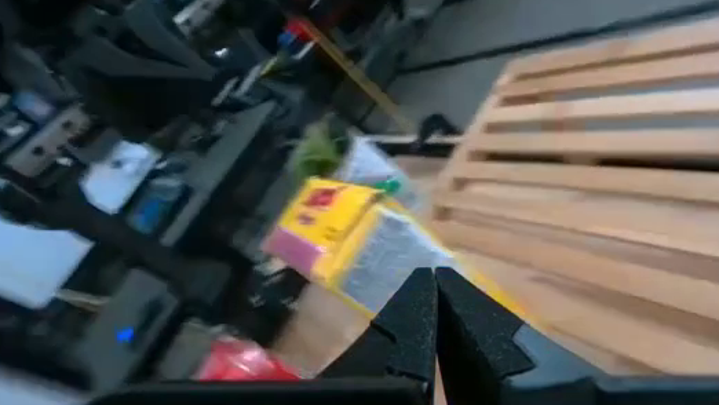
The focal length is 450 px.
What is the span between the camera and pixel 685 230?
0.191 metres

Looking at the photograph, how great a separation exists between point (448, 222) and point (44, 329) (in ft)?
11.945

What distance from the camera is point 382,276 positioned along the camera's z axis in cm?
16.6

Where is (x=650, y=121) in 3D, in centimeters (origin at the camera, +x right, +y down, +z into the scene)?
(16.8, -4.6, 24.2)

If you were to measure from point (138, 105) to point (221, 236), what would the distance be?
3.067 ft

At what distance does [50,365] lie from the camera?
3.320 m

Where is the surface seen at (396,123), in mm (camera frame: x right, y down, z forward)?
(253, -532, 3001)

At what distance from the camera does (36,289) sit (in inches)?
114.09

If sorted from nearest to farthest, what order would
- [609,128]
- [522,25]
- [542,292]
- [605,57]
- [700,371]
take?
[700,371] < [542,292] < [609,128] < [605,57] < [522,25]

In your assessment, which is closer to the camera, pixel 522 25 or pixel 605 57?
pixel 605 57

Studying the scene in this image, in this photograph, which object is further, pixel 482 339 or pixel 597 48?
pixel 597 48

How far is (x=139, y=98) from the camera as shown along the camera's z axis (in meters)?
0.268

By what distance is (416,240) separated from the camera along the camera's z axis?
0.172 metres

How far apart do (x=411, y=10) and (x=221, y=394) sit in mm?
4041

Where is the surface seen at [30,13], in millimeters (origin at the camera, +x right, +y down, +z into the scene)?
(-179, -103, 258)

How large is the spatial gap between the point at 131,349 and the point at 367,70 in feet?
10.491

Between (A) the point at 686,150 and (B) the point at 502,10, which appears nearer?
(A) the point at 686,150

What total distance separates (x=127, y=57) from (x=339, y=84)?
11.278 feet

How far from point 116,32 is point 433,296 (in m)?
0.271

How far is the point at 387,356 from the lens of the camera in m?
0.062

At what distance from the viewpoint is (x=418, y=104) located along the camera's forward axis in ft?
9.615

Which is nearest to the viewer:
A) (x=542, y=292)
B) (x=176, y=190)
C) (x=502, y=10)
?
(x=542, y=292)

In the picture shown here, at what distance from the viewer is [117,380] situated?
1020 mm
